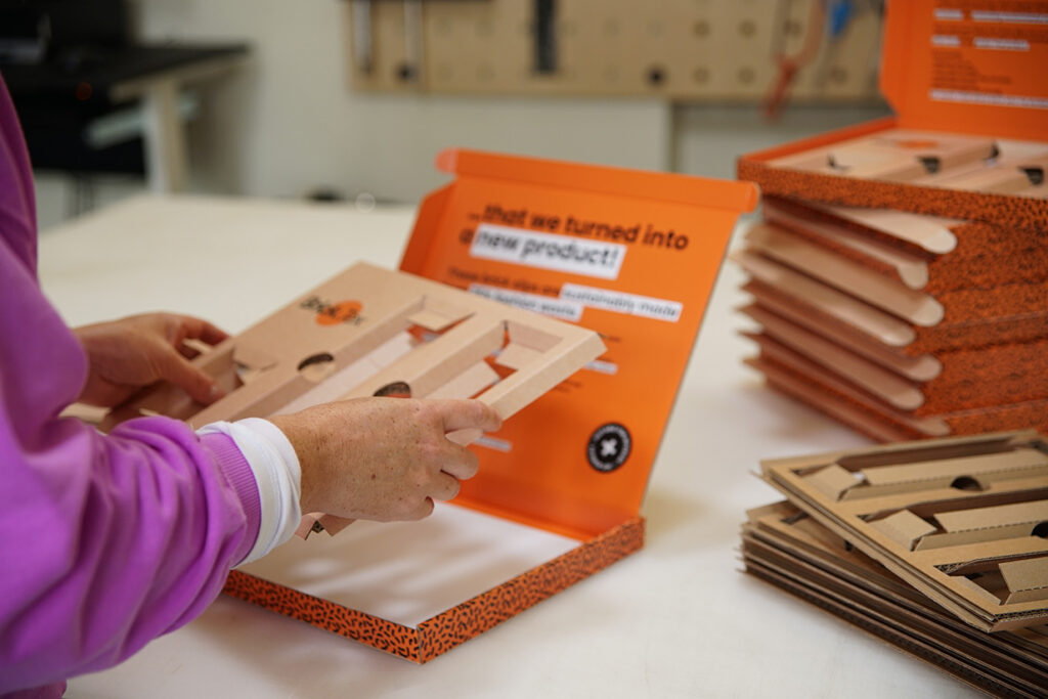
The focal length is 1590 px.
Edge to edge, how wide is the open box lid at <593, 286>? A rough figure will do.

0.27 metres

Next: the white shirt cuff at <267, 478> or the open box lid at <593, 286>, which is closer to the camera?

the white shirt cuff

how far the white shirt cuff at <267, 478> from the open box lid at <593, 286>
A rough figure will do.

0.35 metres

